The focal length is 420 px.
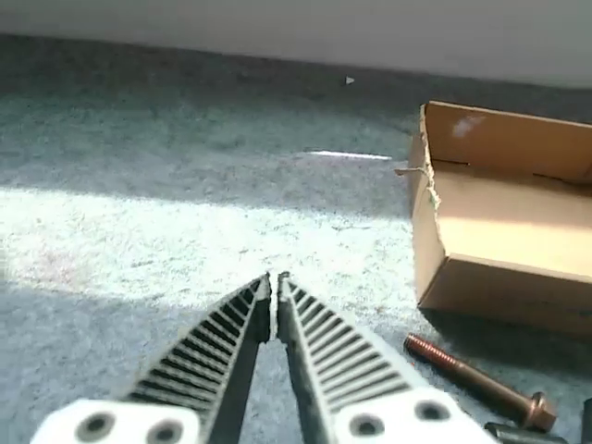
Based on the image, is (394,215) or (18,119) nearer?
(394,215)

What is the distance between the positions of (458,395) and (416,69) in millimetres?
351

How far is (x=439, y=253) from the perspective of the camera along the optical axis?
220 millimetres

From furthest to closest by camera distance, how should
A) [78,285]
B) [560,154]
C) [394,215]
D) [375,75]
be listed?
[375,75]
[560,154]
[394,215]
[78,285]

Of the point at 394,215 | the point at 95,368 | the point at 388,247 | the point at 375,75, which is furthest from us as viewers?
the point at 375,75

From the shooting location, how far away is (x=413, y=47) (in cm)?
43.5

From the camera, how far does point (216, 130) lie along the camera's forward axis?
1.157ft

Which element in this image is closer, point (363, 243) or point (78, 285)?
point (78, 285)

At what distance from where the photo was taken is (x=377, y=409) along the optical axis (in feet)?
0.254

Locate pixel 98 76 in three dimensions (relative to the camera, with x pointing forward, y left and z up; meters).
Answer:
(0.396, 0.186, 0.138)

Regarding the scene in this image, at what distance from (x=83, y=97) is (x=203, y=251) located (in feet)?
0.690

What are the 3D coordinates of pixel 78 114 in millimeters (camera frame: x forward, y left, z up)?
(353, 184, 91)

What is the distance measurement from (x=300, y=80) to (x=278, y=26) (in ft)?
0.193

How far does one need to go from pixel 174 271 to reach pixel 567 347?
0.233 m

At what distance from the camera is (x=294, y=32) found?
427mm

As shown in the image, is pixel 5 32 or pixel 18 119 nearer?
pixel 18 119

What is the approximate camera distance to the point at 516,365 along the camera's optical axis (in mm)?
229

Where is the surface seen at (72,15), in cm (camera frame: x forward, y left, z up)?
(42.1, 22.5, 20.9)

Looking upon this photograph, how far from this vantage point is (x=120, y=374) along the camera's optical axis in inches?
8.18

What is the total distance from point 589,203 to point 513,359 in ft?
0.556

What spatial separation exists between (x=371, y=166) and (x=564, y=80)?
28.2 centimetres

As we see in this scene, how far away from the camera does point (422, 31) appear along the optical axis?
0.423 m

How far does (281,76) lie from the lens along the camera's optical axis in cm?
42.5
